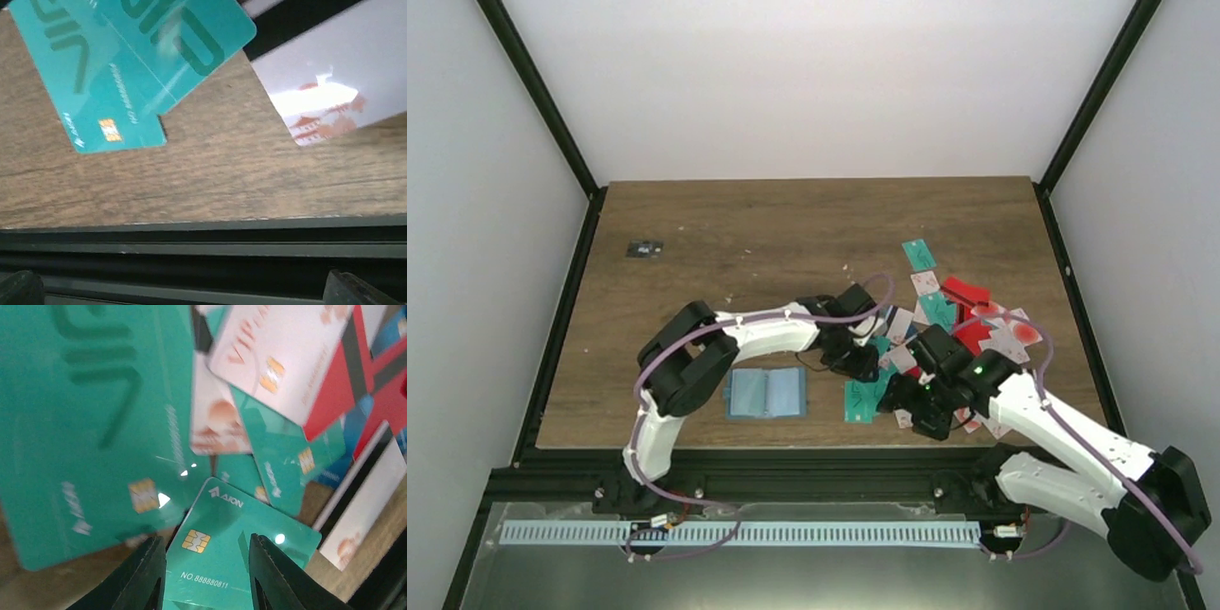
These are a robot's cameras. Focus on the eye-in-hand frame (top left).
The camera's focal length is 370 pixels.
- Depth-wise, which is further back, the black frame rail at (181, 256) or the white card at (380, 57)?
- The black frame rail
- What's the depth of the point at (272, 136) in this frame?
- 14.2 centimeters
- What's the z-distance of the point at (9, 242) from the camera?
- 26.3 centimeters
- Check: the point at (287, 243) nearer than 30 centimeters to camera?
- Yes
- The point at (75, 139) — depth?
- 18.0 centimeters
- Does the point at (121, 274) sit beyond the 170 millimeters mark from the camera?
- Yes
